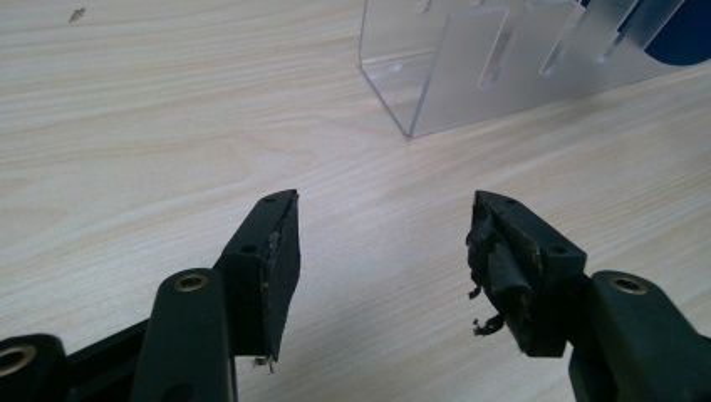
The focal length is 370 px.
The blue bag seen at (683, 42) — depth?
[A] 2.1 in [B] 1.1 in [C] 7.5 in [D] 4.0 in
[C] 7.5 in
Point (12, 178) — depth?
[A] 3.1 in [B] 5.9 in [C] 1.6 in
[B] 5.9 in
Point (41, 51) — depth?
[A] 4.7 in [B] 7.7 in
[B] 7.7 in
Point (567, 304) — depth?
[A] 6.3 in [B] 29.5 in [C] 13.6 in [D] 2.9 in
[D] 2.9 in
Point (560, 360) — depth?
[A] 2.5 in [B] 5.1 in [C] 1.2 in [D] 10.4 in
[B] 5.1 in
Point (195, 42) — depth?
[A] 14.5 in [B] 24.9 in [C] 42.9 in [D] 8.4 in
[D] 8.4 in
